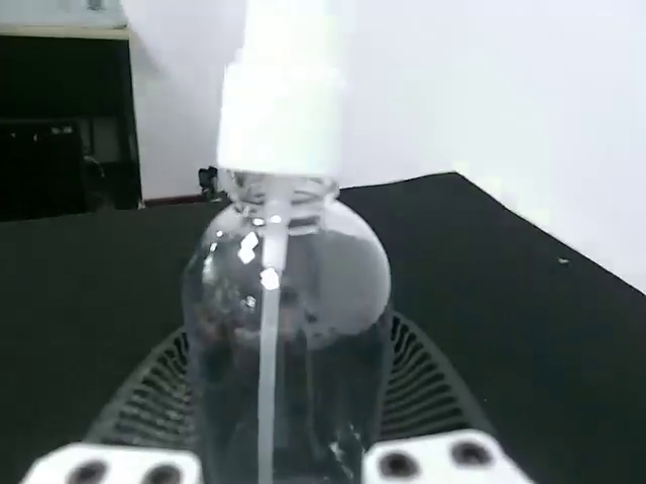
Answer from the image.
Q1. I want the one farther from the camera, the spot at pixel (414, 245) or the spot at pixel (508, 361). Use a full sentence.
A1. In this photo, of the spot at pixel (414, 245) and the spot at pixel (508, 361), the more distant one is the spot at pixel (414, 245).

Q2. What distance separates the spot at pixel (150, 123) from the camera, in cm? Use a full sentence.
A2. The spot at pixel (150, 123) sits 150.3 centimetres from the camera.

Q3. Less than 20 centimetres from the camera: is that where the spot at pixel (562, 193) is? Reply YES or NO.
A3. NO

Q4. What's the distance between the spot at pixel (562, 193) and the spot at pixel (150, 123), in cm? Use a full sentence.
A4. The spot at pixel (562, 193) and the spot at pixel (150, 123) sit about 134.6 centimetres from each other.

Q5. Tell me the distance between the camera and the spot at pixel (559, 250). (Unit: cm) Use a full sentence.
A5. The depth of the spot at pixel (559, 250) is 44.0 centimetres.

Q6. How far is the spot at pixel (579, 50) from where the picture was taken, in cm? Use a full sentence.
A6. In camera coordinates, the spot at pixel (579, 50) has a depth of 42.4 centimetres.

